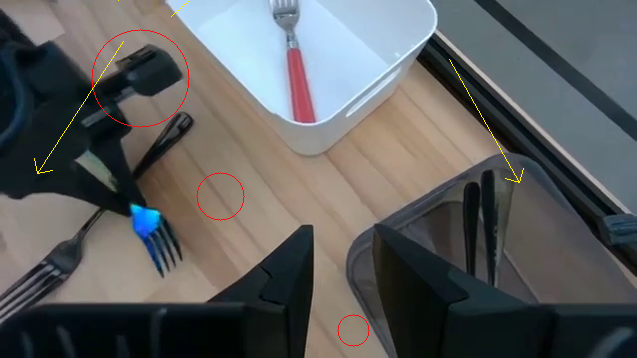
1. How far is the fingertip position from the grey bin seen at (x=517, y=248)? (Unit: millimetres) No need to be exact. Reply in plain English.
approx 221 millimetres
